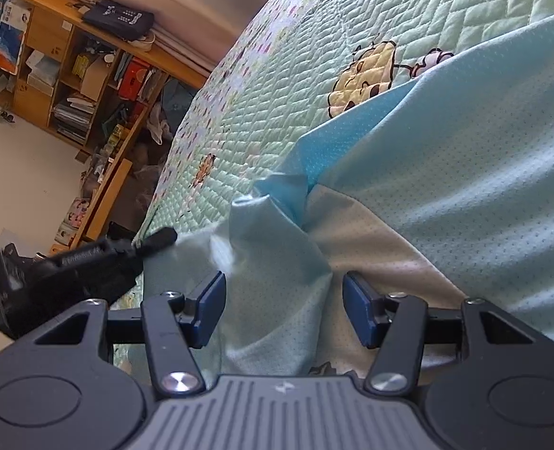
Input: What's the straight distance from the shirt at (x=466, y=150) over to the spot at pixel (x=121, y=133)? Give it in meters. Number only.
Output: 2.253
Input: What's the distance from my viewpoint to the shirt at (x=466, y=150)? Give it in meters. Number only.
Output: 0.130
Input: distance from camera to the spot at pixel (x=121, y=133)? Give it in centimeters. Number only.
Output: 204.4
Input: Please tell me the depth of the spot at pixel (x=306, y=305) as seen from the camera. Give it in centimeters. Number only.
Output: 15.4
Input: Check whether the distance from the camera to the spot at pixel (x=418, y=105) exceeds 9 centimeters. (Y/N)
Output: Y
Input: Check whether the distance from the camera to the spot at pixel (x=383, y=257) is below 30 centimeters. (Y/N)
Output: Y
